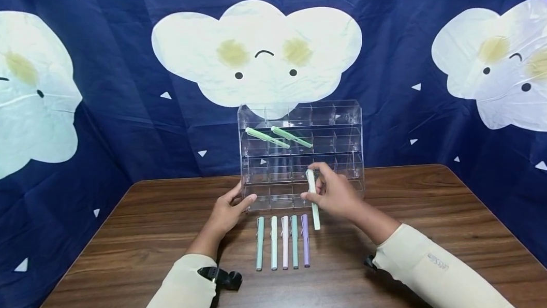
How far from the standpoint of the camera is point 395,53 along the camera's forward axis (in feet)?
1.786

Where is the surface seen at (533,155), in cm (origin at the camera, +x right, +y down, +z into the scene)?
(54.0, 0.6, 44.4)

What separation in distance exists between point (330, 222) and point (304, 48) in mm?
479

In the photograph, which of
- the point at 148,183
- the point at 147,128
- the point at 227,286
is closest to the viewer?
the point at 227,286

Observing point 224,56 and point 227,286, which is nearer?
point 227,286

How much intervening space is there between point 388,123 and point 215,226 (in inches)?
21.47

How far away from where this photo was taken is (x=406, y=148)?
28.68 inches

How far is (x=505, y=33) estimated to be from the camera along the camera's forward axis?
467 millimetres

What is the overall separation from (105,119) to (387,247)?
2.384 ft

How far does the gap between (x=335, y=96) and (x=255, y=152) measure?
30.2 centimetres

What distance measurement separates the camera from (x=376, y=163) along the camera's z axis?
2.547 ft

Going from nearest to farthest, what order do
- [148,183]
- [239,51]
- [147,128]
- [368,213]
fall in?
[368,213]
[239,51]
[147,128]
[148,183]

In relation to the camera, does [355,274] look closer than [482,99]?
Yes

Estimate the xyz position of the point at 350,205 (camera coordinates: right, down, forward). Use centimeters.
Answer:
(14.1, 10.4, 43.6)

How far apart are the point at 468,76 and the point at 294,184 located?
0.578 m

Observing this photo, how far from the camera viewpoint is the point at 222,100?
63.8 cm

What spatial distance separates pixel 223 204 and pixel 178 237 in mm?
153

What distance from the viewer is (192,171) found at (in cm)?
80.0

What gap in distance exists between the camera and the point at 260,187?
74.5 cm

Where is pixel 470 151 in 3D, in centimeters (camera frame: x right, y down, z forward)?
(56.8, -0.7, 63.6)

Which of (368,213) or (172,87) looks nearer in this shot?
(368,213)

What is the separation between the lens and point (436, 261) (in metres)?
0.366

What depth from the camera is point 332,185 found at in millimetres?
465
